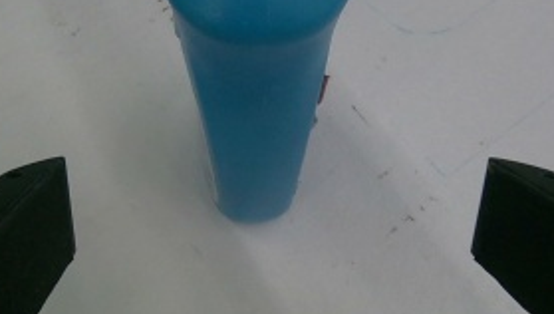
A string stretched from pixel column 159, row 156 to the blue bottle at pixel column 255, row 60 would measure 158 millimeters.
Pixel column 483, row 18 is at a depth of 301 millimeters.
The blue bottle at pixel column 255, row 60 and pixel column 42, row 90 differ in depth, and the closer of them is the blue bottle at pixel column 255, row 60.
A string stretched from pixel column 48, row 112 to pixel column 90, row 293 would measure 115 millimeters.
From pixel column 483, row 18 to pixel column 42, row 90 it is 293 millimeters.
